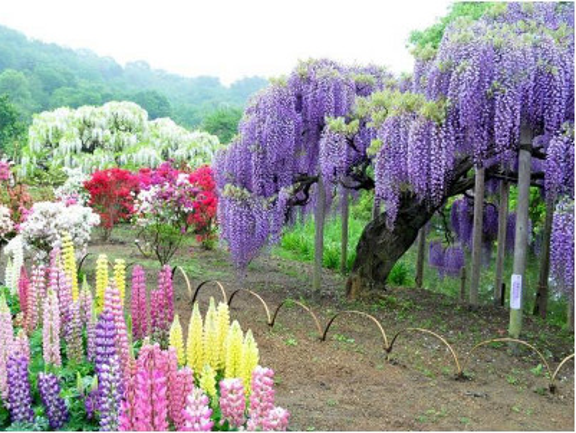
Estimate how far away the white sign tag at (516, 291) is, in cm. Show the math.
Edge pixels: (516, 274), (515, 309)
Physical size ≈ 29.5 cm
Size in the image = √((516 − 515)² + (309 − 274)²) = 35 px
Focal length ≈ 660 px
Distance from the camera = focal length × physical size ÷ size in the image = 660 × 29.5 ÷ 35 = 556.3 cm
